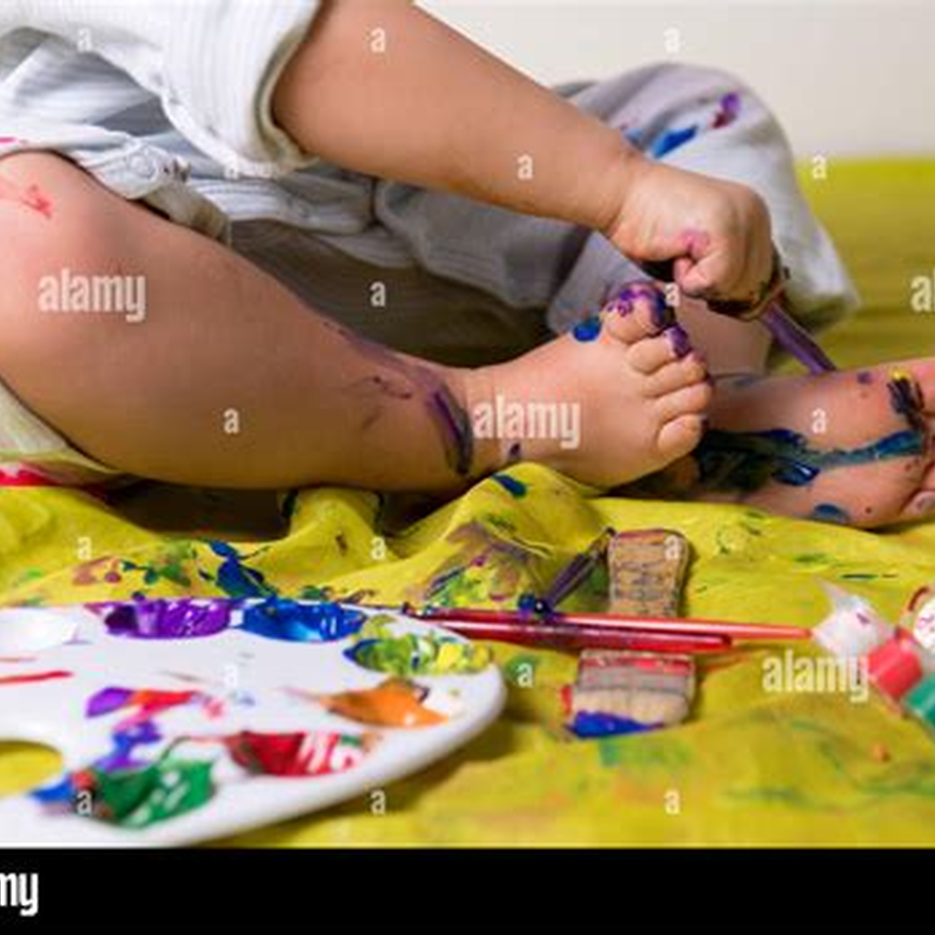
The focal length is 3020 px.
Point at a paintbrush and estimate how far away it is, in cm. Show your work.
Location: (613, 624)
Endpoints: (415, 613), (807, 635)
Size in pixels = √((807 − 415)² + (635 − 613)²) = 393 px
True size ≈ 14.1 cm
Depth = focal length × true size ÷ size in pixels = 3020 × 14.1 ÷ 393 = 108.4 cm
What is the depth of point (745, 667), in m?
1.070
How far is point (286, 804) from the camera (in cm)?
94.9
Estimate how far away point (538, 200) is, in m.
1.245
